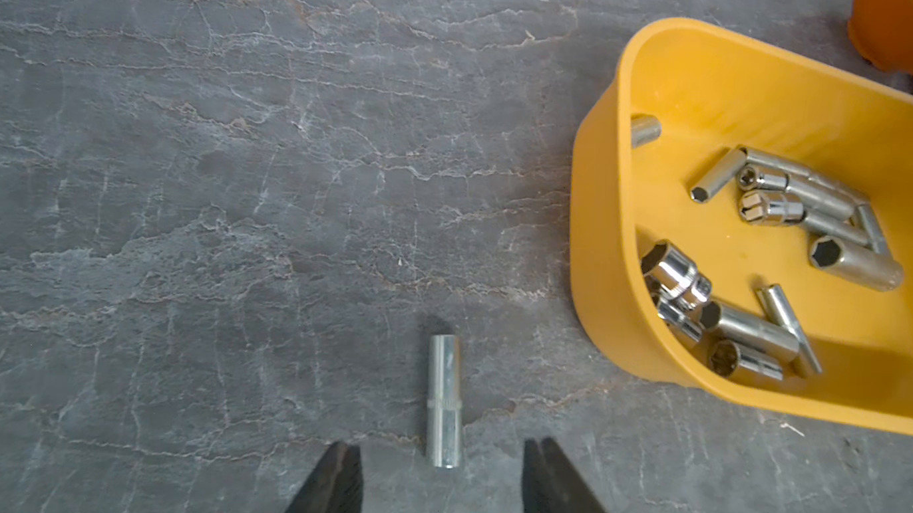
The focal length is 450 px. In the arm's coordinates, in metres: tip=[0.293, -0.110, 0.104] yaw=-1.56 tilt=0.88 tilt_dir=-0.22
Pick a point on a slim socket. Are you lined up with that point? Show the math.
Slim socket: at (718, 177)
Going straight down, the gripper lands at: (375, 427)
Error right in the image ≈ 0.190 m
Error up in the image ≈ 0.122 m
Image right, in the arm's axes = (cos(yaw), sin(yaw)) = (cos(-1.56), sin(-1.56)) = (0.011, -1.000)
Image up, in the arm's axes = (-sin(yaw), cos(yaw)) = (1.000, 0.011)
Move = error right · image right + error up · image up = 0.190 · (0.011, -1.000) + 0.122 · (1.000, 0.011) = (0.124, -0.189) m
Goal = tip + move = (0.293, -0.110) + (0.124, -0.189) = (0.417, -0.299) m
Length of the move = √(0.124² + (-0.189)²) = 0.226 m
Lined up (within 0.02 m)? 0.226 ≥ 0.02, so no
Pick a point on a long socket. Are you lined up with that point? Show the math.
Long socket: at (442, 355)
Going straight down, the gripper lands at: (375, 427)
Error right in the image ≈ 0.025 m
Error up in the image ≈ 0.027 m
Image right, in the arm's axes = (cos(yaw), sin(yaw)) = (cos(-1.56), sin(-1.56)) = (0.011, -1.000)
Image up, in the arm's axes = (-sin(yaw), cos(yaw)) = (1.000, 0.011)
Move = error right · image right + error up · image up = 0.025 · (0.011, -1.000) + 0.027 · (1.000, 0.011) = (0.027, -0.025) m
Goal = tip + move = (0.293, -0.110) + (0.027, -0.025) = (0.320, -0.135) m
Length of the move = √(0.027² + (-0.025)²) = 0.037 m
Lined up (within 0.02 m)? 0.037 ≥ 0.02, so no
